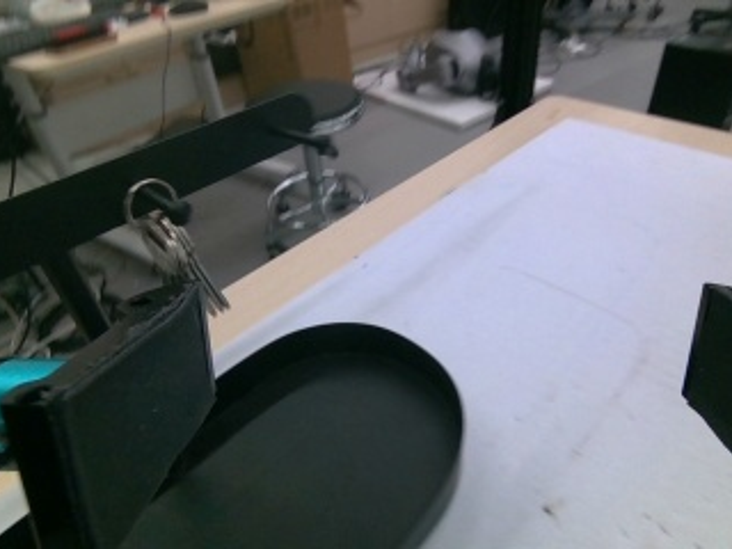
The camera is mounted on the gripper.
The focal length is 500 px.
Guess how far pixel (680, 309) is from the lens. Roughly 36.6 cm.
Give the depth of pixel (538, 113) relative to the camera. Roughly 72.3 cm.
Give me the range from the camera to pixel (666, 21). Roughly 329.3 cm.
